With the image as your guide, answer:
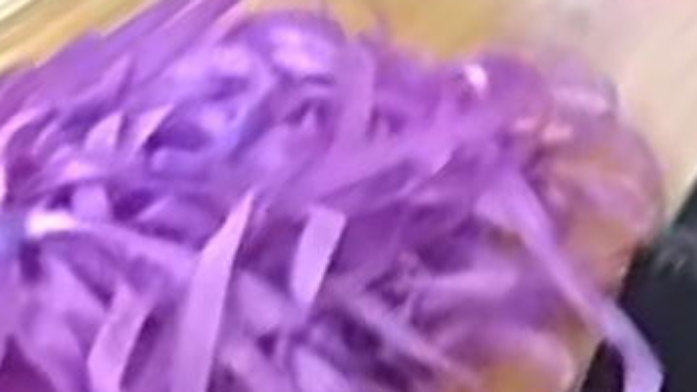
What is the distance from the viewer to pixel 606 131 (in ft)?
1.841

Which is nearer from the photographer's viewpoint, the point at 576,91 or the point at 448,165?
the point at 448,165

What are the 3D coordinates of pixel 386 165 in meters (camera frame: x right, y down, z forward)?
(0.012, -0.010, 0.485)

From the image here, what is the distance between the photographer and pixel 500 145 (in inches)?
19.07

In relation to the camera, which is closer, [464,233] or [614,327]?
[614,327]

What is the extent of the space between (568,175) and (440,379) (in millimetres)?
131

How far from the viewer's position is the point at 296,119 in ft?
1.641

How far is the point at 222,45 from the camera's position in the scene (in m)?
0.516

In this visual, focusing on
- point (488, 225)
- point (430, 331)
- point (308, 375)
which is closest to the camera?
point (308, 375)

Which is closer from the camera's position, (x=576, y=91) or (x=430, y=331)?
(x=430, y=331)

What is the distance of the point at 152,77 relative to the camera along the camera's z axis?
50.2cm

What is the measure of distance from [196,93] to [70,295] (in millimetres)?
95

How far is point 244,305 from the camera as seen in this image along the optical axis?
433 millimetres

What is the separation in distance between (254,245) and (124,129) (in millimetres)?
58

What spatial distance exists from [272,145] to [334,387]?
0.328ft

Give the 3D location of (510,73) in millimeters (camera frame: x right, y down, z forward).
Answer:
(52, -40, 502)

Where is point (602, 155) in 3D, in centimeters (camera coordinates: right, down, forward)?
(9.1, -1.5, 56.1)

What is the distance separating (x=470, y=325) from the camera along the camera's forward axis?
465mm

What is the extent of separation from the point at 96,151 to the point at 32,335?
6.5 centimetres

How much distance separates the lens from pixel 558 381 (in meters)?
0.448

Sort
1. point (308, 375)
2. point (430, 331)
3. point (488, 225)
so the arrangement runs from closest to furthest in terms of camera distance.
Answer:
point (308, 375)
point (430, 331)
point (488, 225)

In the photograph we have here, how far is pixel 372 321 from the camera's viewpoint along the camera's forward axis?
18.10 inches

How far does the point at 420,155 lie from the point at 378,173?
0.017 meters
